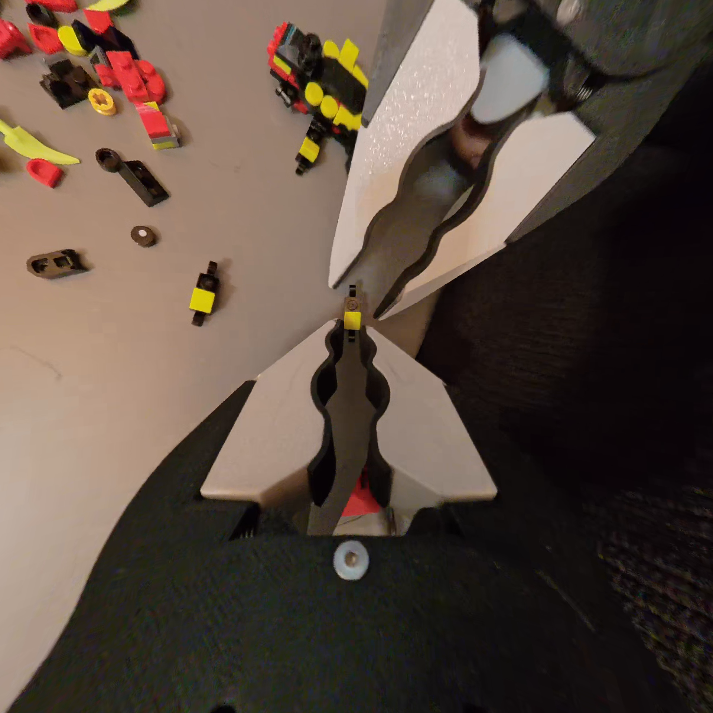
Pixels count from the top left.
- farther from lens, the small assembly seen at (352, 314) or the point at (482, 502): The small assembly seen at (352, 314).
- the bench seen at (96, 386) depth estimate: 11.6cm.
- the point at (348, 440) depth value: 16.5cm.
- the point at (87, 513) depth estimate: 11.4cm.
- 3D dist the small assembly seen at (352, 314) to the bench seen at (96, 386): 10.8cm.
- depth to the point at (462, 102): 10.0cm.
